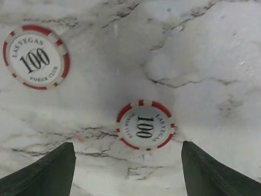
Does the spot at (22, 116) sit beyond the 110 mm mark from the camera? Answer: yes
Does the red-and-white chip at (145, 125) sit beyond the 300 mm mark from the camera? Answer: no
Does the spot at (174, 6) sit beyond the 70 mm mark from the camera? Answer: yes
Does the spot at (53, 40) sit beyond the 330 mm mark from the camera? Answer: no
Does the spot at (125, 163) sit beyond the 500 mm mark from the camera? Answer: no
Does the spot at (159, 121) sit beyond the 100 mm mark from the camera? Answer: yes
